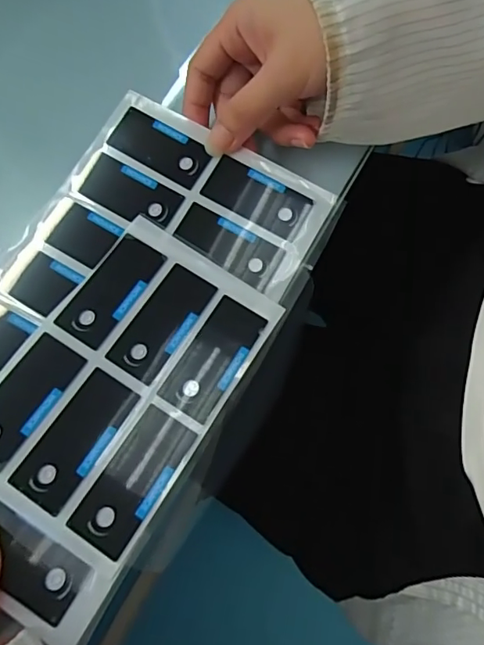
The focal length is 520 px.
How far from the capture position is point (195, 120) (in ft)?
0.948

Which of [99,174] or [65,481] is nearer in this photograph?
[65,481]

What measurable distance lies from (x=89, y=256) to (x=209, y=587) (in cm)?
57.2

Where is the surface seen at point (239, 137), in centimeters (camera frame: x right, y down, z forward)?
(-0.1, -10.3, 27.5)

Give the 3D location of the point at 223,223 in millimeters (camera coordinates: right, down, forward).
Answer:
(-10, -56, 284)

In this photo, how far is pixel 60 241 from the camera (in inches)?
11.41

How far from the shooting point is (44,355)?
0.270 metres

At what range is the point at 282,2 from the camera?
244mm

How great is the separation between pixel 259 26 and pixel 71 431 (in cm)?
22.2

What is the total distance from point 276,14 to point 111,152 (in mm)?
121

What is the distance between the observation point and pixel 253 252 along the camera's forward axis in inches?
11.02

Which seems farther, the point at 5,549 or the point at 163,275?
the point at 163,275

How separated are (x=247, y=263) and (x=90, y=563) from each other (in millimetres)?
151

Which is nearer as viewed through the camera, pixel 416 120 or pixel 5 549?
pixel 5 549

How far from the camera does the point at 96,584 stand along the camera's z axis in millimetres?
244

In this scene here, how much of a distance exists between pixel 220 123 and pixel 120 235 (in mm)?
83

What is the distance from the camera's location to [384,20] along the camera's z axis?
8.94 inches

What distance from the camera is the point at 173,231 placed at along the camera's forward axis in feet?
0.938

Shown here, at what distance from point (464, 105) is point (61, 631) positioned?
1.060 feet

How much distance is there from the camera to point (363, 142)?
0.957ft

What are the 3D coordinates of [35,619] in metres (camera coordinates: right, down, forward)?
(-0.081, 0.115, 0.238)
